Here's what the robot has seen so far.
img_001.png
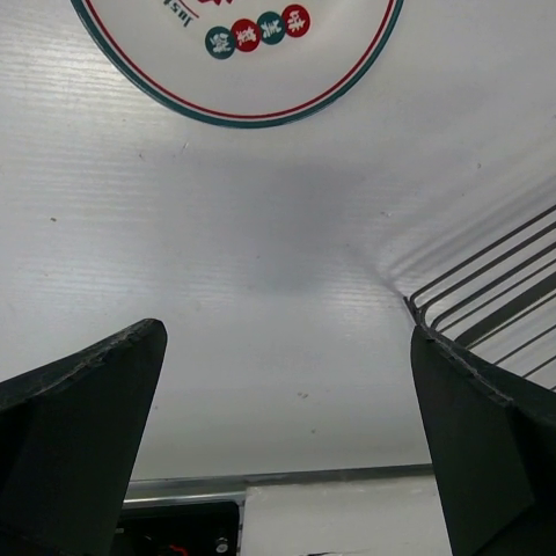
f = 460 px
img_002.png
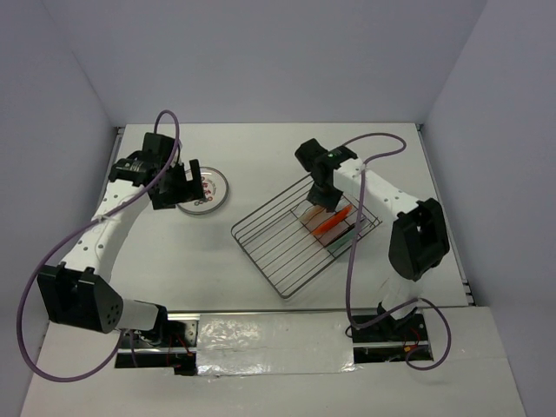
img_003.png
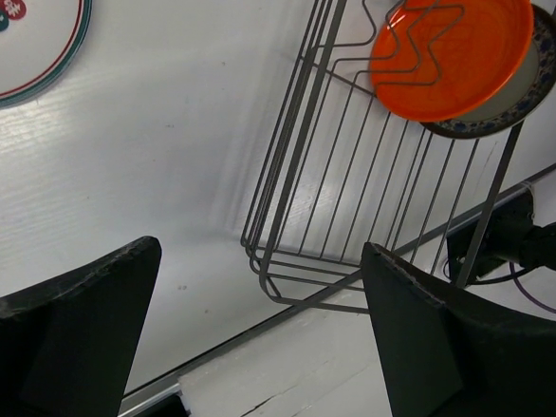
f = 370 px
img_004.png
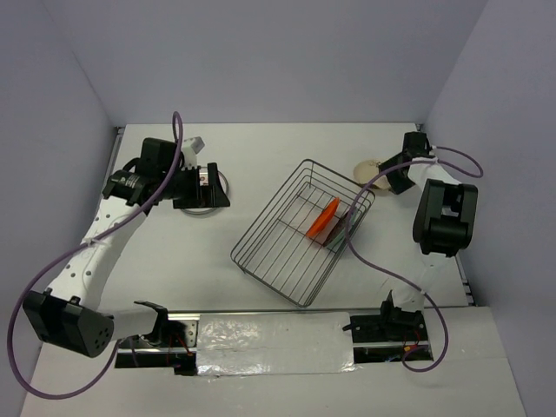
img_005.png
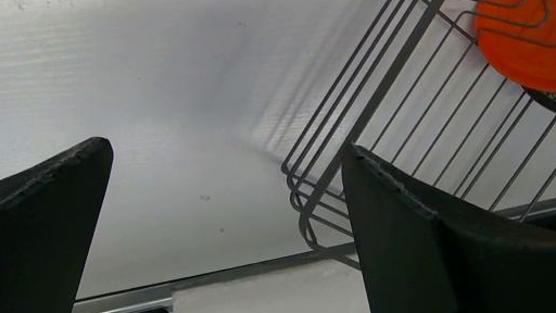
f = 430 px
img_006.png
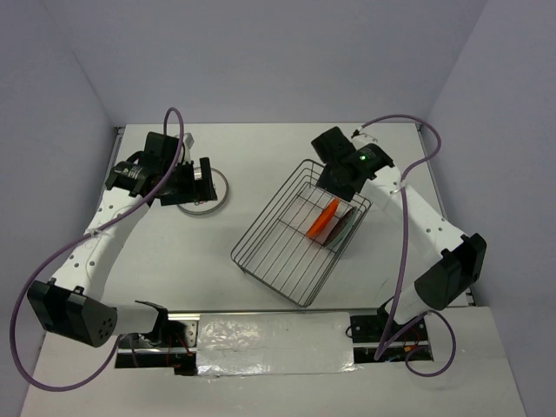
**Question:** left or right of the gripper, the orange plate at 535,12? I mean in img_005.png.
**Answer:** The orange plate at 535,12? right.

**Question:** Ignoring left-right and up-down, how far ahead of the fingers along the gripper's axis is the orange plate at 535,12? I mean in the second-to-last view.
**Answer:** 21.8 cm ahead.

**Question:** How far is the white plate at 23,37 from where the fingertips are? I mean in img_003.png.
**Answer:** Estimated at 25.0 cm.

